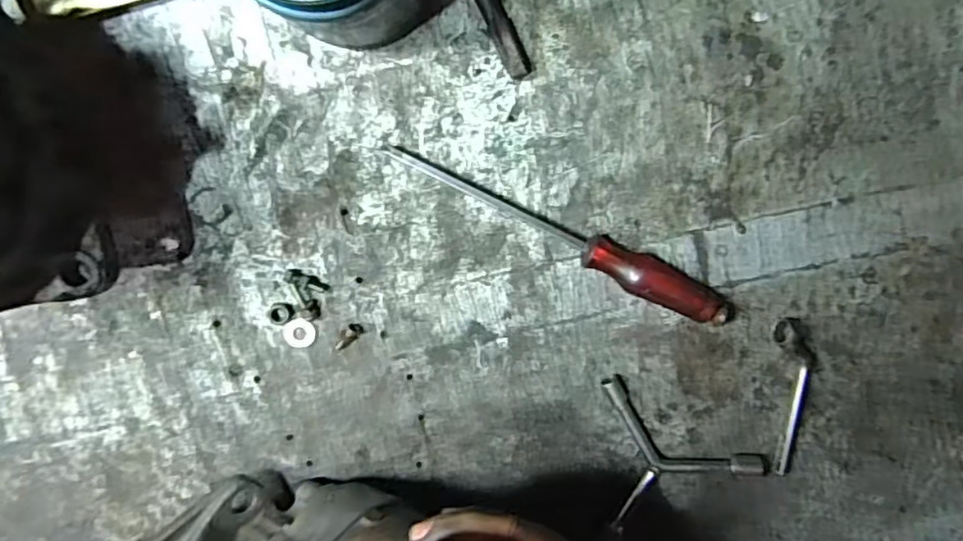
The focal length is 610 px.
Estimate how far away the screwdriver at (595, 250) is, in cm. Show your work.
Edge pixels: (392, 156), (726, 298)
Real size parallel to the image plane ≈ 22.5 cm
Size in the image = √((726 - 392)² + (298 - 156)²) = 363 px
Distance = focal length · real size / size in the image = 610 · 22.5 / 363 = 37.8 cm
